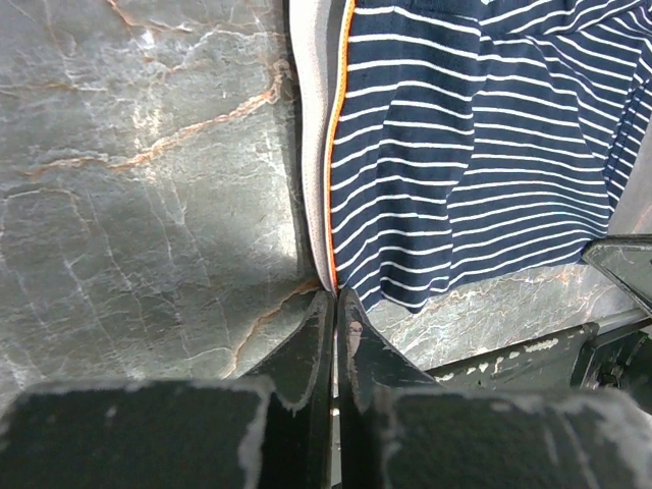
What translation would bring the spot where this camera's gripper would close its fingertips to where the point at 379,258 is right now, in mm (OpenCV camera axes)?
(16, -14, 12)

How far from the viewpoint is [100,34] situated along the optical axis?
0.091 meters

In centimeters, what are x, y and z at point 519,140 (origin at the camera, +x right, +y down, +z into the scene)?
(8.5, -4.6, 19.0)

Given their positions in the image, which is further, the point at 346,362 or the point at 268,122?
the point at 268,122

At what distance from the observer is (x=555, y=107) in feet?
0.643

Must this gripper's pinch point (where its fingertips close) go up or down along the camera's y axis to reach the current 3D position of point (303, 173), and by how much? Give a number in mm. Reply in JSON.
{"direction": "up", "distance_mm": 40}

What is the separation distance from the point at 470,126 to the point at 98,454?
0.162 meters

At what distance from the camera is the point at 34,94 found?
0.288 feet

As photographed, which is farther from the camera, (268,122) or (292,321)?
(292,321)

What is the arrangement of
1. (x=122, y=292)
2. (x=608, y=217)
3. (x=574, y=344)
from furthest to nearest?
(x=574, y=344)
(x=608, y=217)
(x=122, y=292)

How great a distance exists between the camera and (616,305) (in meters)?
0.362

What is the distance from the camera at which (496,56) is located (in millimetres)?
163

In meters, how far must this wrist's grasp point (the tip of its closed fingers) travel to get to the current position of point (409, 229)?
0.037

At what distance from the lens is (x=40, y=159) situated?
9.2 cm

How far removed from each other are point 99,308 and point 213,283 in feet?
0.095

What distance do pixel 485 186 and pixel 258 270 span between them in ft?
0.357

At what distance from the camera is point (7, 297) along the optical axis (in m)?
0.096

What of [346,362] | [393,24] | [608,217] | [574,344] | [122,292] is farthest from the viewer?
[574,344]

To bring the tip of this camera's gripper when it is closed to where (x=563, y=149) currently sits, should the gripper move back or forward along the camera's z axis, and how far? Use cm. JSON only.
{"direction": "forward", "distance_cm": 6.3}

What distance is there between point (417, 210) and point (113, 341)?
4.13 inches

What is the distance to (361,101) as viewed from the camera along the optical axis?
0.433 ft

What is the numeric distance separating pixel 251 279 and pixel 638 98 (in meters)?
0.249

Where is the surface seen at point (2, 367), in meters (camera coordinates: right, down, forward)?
(-0.072, 0.027, 0.099)

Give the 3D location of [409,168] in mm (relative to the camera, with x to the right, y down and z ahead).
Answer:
(29, -26, 153)

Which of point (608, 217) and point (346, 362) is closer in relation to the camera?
point (346, 362)

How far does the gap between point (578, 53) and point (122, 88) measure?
0.198m

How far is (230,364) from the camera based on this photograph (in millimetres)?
137
